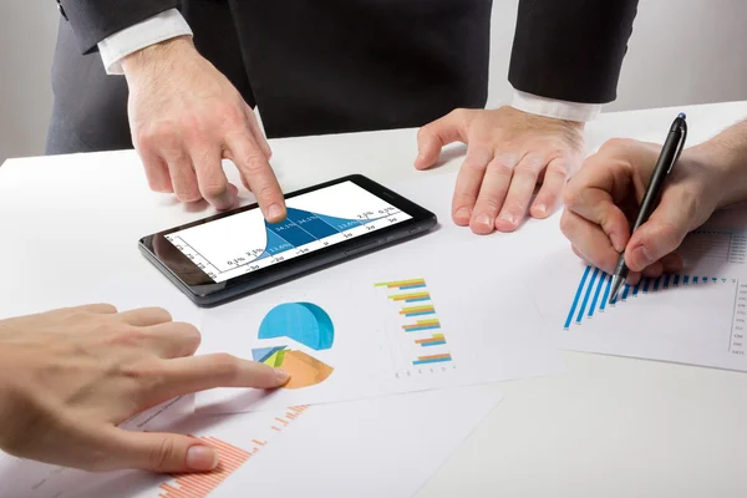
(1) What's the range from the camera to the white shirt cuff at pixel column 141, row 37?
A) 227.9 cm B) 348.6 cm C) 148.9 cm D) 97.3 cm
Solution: D)
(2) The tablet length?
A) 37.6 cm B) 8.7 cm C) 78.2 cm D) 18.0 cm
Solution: D)
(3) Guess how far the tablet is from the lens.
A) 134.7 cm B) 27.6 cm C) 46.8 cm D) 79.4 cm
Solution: D)
